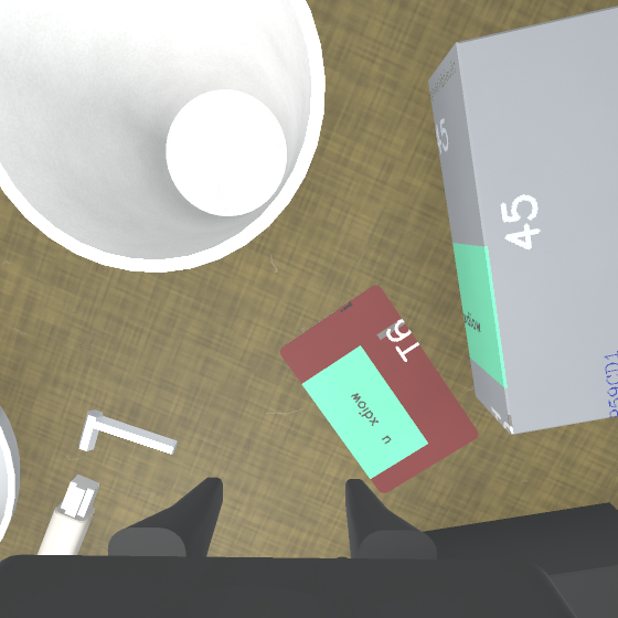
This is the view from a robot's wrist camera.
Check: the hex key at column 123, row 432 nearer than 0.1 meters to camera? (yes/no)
No.
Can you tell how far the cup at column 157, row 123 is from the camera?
0.182 meters from the camera.
